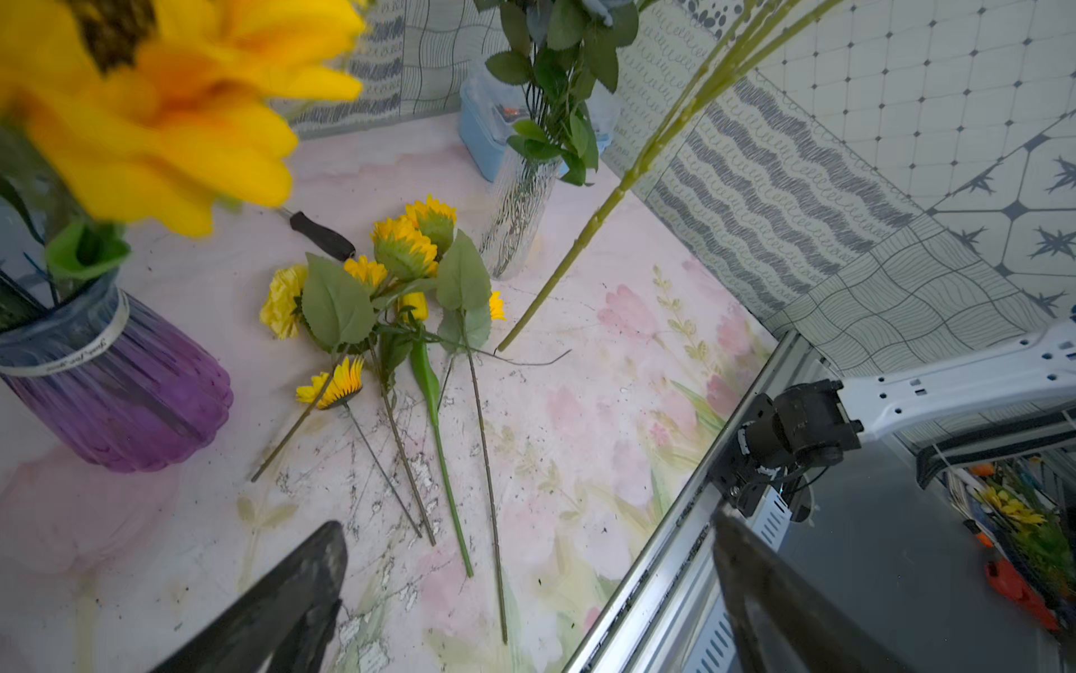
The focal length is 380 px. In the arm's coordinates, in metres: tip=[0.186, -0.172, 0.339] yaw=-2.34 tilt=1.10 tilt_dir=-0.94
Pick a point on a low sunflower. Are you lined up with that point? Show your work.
Low sunflower: pixel (405, 250)
Going straight down, the gripper lands at: (423, 591)
Offset right in the picture: about -0.073 m
Offset up in the picture: about 0.295 m
Picture right, in the arm's axes = (cos(yaw), sin(yaw)) = (cos(-2.34), sin(-2.34)) = (-0.696, -0.718)
Picture up, in the arm's axes = (-sin(yaw), cos(yaw)) = (0.718, -0.696)
Move = offset right * picture right + offset up * picture up = -0.073 * (-0.696, -0.718) + 0.295 * (0.718, -0.696) = (0.263, -0.153) m
Goal = tip + move = (0.186, -0.172) + (0.263, -0.153) = (0.449, -0.325) m
Distance to move = sqrt(0.263^2 + (-0.153)^2) = 0.304 m
Lined up (within 0.02 m)? 0.304 >= 0.02, so no
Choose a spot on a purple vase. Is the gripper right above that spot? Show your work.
Purple vase: pixel (136, 408)
Going straight down, the gripper lands at: (423, 591)
Offset right in the picture: about -0.221 m
Offset up in the picture: about 0.096 m
Picture right, in the arm's axes = (cos(yaw), sin(yaw)) = (cos(-2.34), sin(-2.34)) = (-0.696, -0.718)
Picture up, in the arm's axes = (-sin(yaw), cos(yaw)) = (0.718, -0.696)
Move = offset right * picture right + offset up * picture up = -0.221 * (-0.696, -0.718) + 0.096 * (0.718, -0.696) = (0.223, 0.092) m
Goal = tip + move = (0.186, -0.172) + (0.223, 0.092) = (0.409, -0.080) m
Distance to move = sqrt(0.223^2 + 0.092^2) = 0.241 m
Lined up (within 0.02 m)? 0.241 >= 0.02, so no
